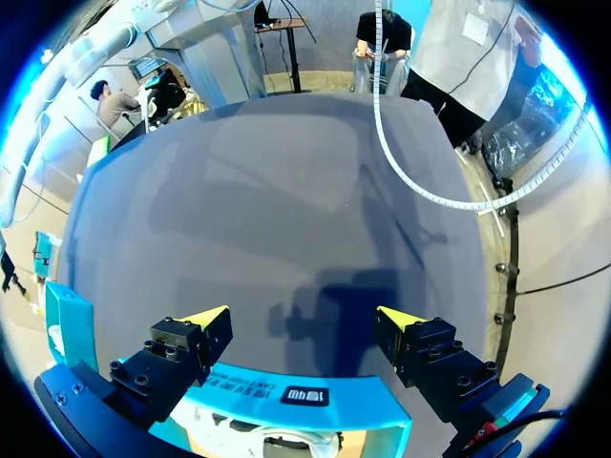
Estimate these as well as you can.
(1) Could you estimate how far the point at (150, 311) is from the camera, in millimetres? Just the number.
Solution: 309
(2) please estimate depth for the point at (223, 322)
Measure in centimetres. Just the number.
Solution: 10.0
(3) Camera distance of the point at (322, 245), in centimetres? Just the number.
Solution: 32.1
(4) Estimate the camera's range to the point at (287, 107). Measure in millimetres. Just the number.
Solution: 447
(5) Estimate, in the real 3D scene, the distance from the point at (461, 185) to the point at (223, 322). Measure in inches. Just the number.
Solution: 18.7
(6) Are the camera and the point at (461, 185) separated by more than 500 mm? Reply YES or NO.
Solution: NO
